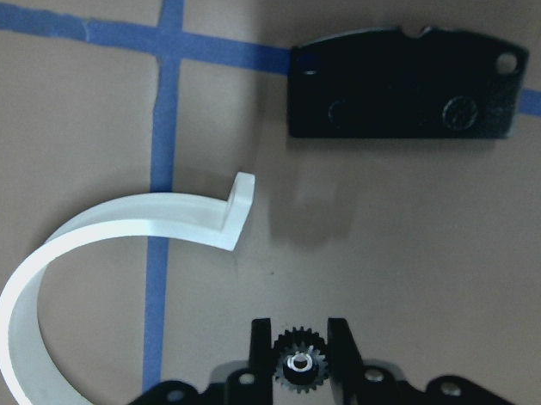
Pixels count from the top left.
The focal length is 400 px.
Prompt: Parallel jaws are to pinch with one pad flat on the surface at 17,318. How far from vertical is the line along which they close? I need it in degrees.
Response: Approx. 86°

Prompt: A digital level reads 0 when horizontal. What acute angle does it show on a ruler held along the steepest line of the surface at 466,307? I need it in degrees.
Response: Approx. 0°

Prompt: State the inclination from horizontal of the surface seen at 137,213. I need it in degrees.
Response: Approx. 88°

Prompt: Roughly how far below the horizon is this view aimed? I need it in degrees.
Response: Approx. 66°

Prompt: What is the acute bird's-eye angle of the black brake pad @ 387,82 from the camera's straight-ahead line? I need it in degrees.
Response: Approx. 88°

